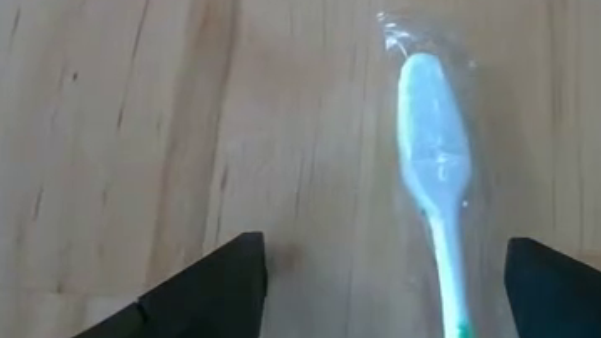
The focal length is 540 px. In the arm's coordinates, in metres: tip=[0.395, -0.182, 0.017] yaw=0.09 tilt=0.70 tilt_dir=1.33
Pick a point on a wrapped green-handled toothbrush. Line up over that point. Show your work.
Wrapped green-handled toothbrush: at (441, 261)
Spot straight below the gripper: (380, 269)
Offset right in the picture ≈ 0.011 m
Offset up in the picture ≈ 0.001 m
Picture right, in the arm's axes = (cos(yaw), sin(yaw)) = (cos(0.09), sin(0.09)) = (0.996, 0.090)
Picture up, in the arm's axes = (-sin(yaw), cos(yaw)) = (-0.090, 0.996)
Move = offset right * picture right + offset up * picture up = 0.011 * (0.996, 0.090) + 0.001 * (-0.090, 0.996) = (0.011, 0.002) m
New position = tip + move = (0.395, -0.182) + (0.011, 0.002) = (0.406, -0.180) m
Distance to move = sqrt(0.011^2 + 0.002^2) = 0.011 m
Lined up before moving (within 0.02 m)? 0.011 < 0.02, so yes
